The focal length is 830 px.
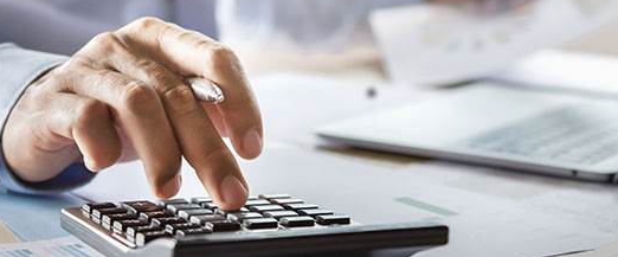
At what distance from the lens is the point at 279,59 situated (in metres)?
1.29

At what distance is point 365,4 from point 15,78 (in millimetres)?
787

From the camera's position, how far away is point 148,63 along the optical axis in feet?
1.78

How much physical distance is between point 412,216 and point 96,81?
0.74ft

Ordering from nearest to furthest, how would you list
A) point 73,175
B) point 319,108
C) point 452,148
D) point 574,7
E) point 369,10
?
point 73,175 → point 452,148 → point 319,108 → point 574,7 → point 369,10

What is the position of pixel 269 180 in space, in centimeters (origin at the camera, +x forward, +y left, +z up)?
(65, 3, -4)

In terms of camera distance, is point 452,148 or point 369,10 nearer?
point 452,148

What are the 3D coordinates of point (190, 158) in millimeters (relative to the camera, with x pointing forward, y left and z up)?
(485, 70, -17)

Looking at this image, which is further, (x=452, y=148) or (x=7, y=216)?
(x=452, y=148)

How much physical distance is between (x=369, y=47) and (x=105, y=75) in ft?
2.69

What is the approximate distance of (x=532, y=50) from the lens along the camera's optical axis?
1.06m

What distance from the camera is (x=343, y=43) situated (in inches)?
51.3

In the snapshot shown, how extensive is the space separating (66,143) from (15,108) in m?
0.07

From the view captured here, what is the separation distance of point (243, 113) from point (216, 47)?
2.1 inches

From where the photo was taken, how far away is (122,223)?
416 mm

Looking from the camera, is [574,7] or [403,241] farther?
[574,7]

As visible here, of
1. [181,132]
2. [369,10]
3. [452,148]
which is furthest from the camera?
[369,10]

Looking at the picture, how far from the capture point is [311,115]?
0.90 metres

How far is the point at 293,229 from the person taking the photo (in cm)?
42

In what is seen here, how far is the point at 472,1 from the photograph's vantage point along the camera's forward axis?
3.95 ft

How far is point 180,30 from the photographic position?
1.87 ft

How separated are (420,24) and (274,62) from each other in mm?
240

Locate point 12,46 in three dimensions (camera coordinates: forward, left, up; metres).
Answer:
(0.68, 0.25, 0.07)
